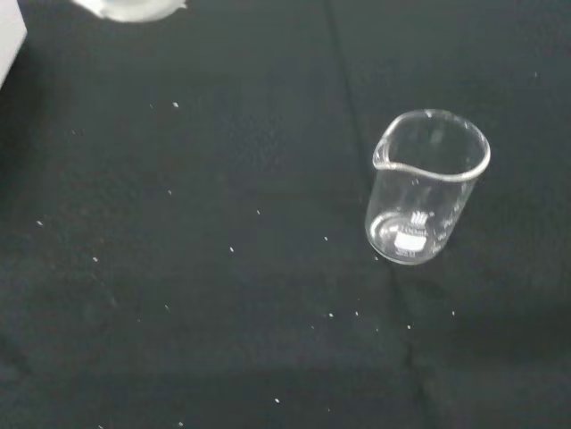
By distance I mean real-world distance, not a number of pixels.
The distance from the spot at <296, 294> to the spot at <289, 76> is 8.0 inches.
In this image, the depth of the spot at <289, 76> is roughly 17.1 inches.
The camera sees the spot at <339, 212> at a depth of 13.7 inches.
From the lens, the spot at <161, 335> is about 11.2 inches away.
